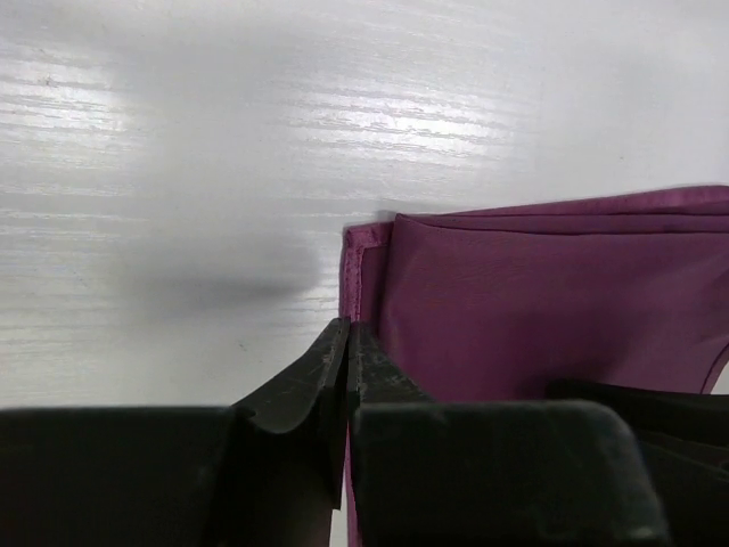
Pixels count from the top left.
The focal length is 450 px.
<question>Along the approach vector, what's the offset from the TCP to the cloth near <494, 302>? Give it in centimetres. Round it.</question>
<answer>4 centimetres</answer>
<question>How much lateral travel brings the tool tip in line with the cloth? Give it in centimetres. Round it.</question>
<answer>right by 6 centimetres</answer>
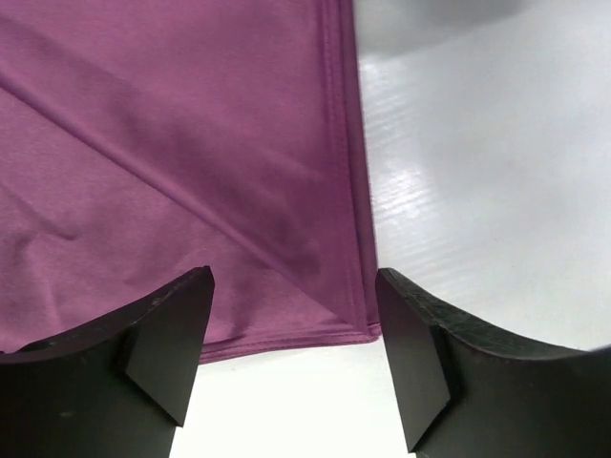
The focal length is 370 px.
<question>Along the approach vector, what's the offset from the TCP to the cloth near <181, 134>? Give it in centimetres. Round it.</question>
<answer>7 centimetres</answer>
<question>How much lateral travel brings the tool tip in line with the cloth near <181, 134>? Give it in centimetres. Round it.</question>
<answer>left by 6 centimetres</answer>
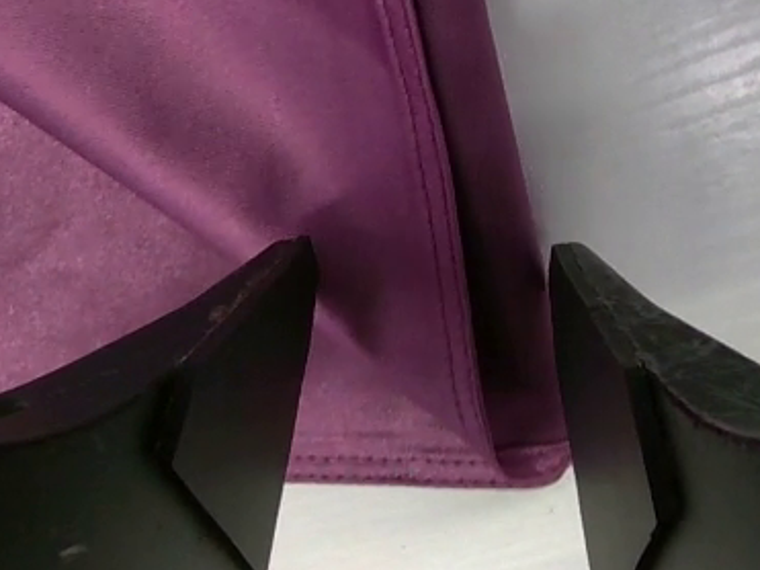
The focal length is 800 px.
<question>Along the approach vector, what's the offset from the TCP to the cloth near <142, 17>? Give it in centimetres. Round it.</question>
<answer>4 centimetres</answer>
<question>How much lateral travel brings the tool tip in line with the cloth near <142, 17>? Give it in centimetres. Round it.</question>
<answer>left by 6 centimetres</answer>
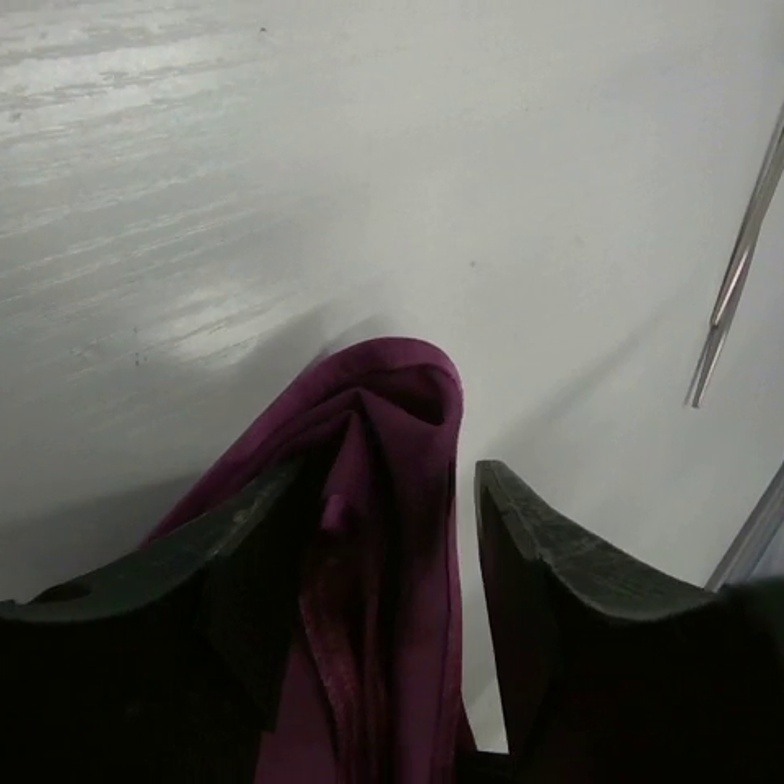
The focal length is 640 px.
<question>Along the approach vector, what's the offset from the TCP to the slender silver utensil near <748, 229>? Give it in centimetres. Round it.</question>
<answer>22 centimetres</answer>
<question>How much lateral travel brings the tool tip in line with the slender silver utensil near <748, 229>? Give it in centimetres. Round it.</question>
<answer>right by 20 centimetres</answer>
